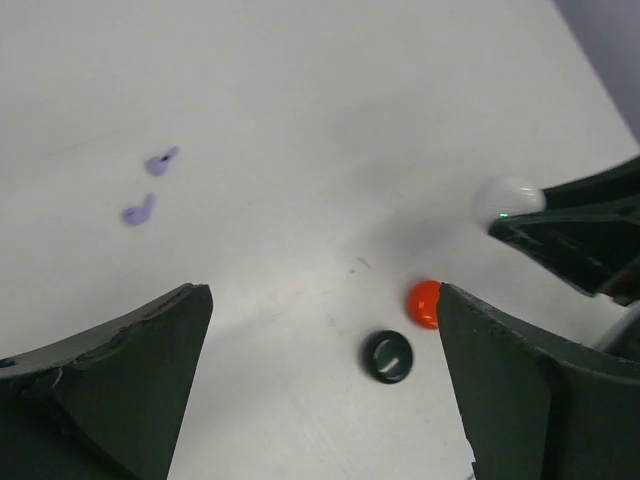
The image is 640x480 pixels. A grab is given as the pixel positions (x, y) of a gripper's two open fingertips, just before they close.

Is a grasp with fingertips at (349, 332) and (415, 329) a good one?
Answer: No

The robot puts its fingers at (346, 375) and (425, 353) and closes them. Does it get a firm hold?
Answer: Yes

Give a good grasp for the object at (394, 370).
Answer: [[382, 394], [389, 320]]

